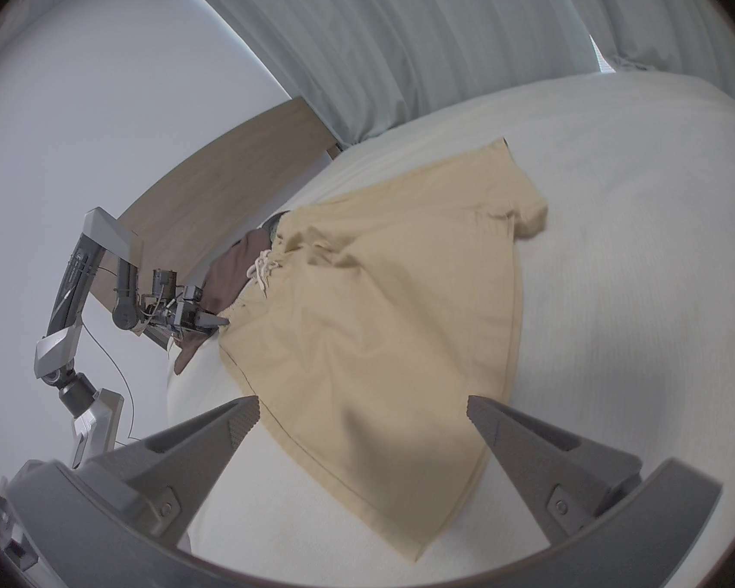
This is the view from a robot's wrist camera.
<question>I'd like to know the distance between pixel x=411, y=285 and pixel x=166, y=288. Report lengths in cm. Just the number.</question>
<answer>52.2</answer>
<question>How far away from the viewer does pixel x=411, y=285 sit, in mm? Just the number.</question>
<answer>151</answer>
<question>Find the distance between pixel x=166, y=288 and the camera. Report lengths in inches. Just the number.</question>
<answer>15.1</answer>
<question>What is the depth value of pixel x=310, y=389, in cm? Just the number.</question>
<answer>18.1</answer>
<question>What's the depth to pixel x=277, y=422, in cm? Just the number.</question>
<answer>17.5</answer>
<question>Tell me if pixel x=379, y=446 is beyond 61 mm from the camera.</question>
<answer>yes</answer>
